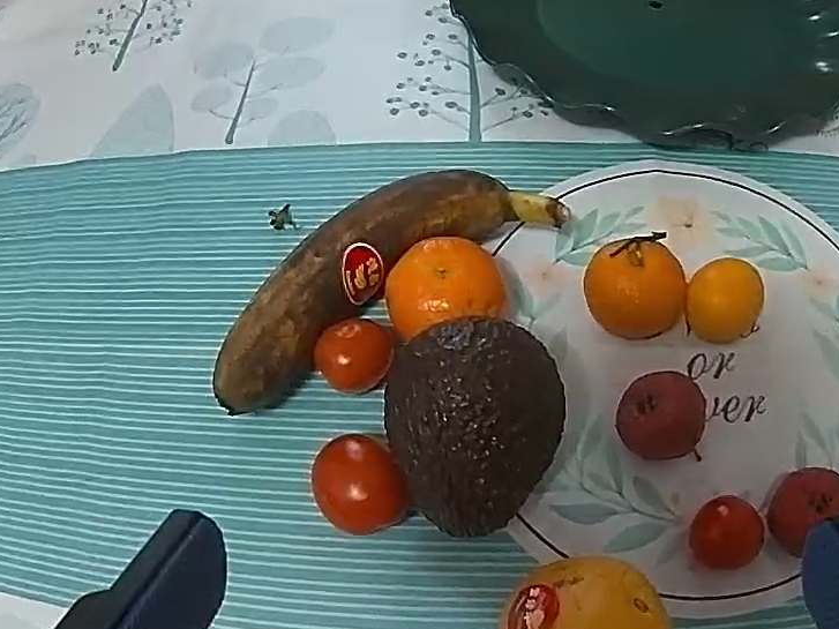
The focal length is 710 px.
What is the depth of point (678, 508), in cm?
25.5
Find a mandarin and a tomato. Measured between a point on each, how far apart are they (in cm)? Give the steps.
Mandarin: pixel (446, 286), depth: about 26.0 cm
Tomato: pixel (353, 354), depth: about 26.1 cm
Difference across the image: about 4.3 cm
Depth difference = 26.1 - 26.0 = 0.1 cm
Distance = sqrt(difference across the image^2 + depth difference^2) = sqrt(4.3^2 + 0.1^2) = 4.3 cm
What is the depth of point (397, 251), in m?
0.278
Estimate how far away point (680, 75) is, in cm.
35.6
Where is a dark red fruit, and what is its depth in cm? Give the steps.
Location: (661, 414)
Opposite edges: (615, 416), (706, 416)
Size in the image = 706 - 615 = 91 px
Physical size: about 3.3 cm
Depth = focal length * physical size / size in the image = 710 * 3.3 / 91 = 25.7 cm
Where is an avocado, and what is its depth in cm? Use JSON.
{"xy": [473, 419], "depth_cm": 21.9}
